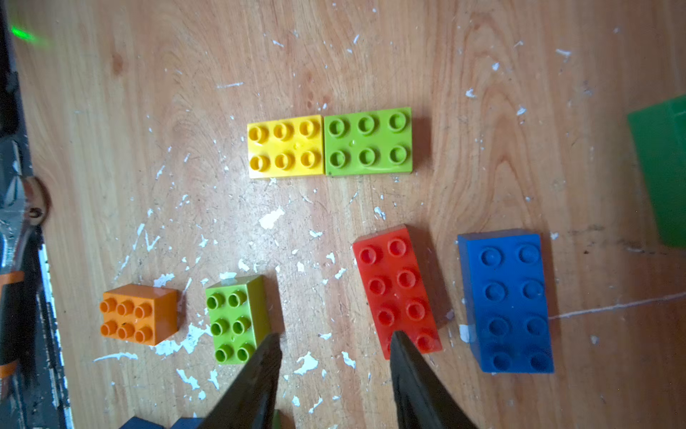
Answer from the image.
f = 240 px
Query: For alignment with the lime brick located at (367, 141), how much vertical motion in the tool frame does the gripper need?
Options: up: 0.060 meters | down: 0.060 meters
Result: up: 0.060 meters
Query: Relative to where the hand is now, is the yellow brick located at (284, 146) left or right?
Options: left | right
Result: left
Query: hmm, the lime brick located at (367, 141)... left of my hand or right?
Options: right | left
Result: right
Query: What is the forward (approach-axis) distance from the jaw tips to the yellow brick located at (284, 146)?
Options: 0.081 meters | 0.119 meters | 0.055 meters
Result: 0.081 meters
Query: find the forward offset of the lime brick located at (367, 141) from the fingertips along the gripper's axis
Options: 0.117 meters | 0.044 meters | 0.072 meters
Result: 0.072 meters
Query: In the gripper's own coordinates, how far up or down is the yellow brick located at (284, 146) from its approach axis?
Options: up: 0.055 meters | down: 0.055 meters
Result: up: 0.055 meters
